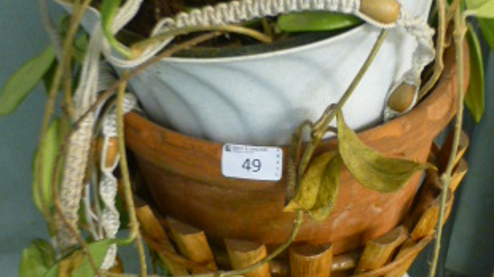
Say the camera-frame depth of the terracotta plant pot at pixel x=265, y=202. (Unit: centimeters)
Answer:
76.4 cm
